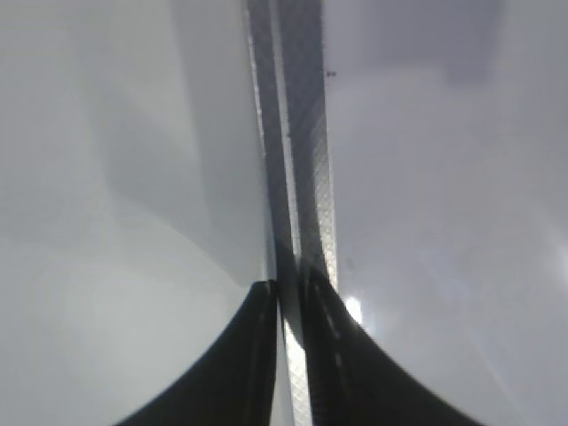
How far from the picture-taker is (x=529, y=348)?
0.550 feet

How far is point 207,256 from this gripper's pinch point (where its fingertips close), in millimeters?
39

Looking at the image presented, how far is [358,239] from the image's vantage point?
131 mm

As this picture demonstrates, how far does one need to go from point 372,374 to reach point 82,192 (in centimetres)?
9.9

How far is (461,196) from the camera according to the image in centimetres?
14.0

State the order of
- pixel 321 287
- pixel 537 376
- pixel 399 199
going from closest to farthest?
pixel 321 287, pixel 399 199, pixel 537 376

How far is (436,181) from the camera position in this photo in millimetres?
138

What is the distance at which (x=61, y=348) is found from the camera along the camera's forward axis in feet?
0.51

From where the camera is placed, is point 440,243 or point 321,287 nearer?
point 321,287

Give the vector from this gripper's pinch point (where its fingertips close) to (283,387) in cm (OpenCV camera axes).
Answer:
(-0.3, 2.9, 3.0)

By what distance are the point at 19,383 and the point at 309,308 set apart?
0.409 feet

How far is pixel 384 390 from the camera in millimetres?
70

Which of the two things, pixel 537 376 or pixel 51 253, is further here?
pixel 537 376

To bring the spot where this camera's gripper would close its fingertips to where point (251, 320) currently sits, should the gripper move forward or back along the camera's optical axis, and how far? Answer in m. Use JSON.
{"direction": "back", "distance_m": 0.026}

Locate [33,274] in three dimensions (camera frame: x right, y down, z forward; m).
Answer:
(-0.080, 0.024, 0.141)

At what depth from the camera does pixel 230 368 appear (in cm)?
7.6

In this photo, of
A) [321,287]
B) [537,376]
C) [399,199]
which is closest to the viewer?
[321,287]

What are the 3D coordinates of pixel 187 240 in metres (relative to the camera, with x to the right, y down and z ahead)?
(-0.031, 0.013, 0.139)

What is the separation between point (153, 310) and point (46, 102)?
0.240 ft

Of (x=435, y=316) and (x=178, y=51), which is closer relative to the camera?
(x=178, y=51)

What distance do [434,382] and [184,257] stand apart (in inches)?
4.23

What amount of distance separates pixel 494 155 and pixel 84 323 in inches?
5.71

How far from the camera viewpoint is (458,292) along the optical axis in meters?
0.15

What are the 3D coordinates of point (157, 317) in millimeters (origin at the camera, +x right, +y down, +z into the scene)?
(-43, 41, 150)

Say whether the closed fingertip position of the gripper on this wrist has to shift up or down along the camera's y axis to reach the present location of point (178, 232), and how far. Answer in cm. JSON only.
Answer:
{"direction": "up", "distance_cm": 2.5}

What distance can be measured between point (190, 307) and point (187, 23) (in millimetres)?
90

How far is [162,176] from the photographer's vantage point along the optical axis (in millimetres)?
124
